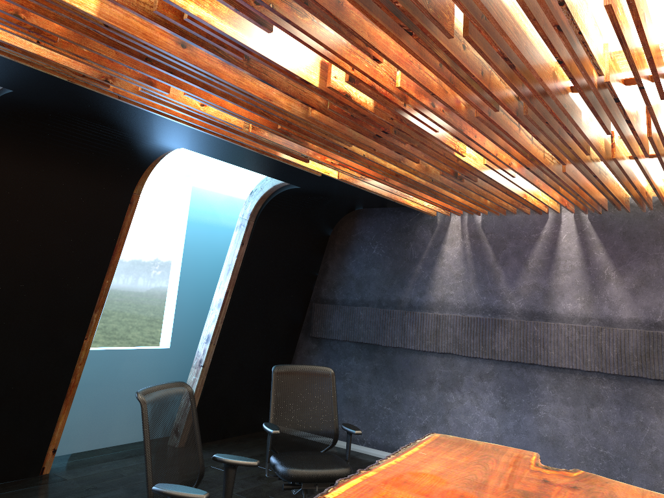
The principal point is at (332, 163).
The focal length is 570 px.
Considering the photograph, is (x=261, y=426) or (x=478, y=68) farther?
(x=261, y=426)

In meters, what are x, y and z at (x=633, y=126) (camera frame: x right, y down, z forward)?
(1.78, -0.22, 3.37)

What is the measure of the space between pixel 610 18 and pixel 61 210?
14.8 ft

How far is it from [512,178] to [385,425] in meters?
3.75

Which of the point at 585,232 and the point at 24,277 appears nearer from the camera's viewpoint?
the point at 24,277

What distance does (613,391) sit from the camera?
5.67 metres

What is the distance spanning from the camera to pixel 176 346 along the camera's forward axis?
7246 millimetres

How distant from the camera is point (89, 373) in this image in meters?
6.26

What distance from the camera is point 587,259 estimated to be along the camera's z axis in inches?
240

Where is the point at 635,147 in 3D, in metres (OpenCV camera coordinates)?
(2.09, -0.11, 3.92)

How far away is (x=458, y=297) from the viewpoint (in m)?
6.80

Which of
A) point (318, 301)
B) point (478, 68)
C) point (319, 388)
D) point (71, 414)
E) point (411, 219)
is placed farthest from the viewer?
point (318, 301)

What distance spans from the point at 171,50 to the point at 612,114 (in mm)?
2424

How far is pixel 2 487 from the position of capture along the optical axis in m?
4.91

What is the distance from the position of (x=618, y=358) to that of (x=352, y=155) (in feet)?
11.7

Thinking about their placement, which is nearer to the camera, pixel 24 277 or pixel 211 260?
pixel 24 277

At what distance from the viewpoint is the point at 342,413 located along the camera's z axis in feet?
24.0

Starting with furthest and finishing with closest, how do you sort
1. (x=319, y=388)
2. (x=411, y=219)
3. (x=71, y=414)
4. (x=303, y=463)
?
(x=411, y=219) > (x=71, y=414) > (x=319, y=388) > (x=303, y=463)

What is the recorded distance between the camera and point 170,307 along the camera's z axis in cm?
734

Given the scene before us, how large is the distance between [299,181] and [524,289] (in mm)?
2796

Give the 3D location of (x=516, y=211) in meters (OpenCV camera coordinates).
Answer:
(2.16, 0.55, 6.66)

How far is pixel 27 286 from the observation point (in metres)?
4.85

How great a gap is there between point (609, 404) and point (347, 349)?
10.3 feet
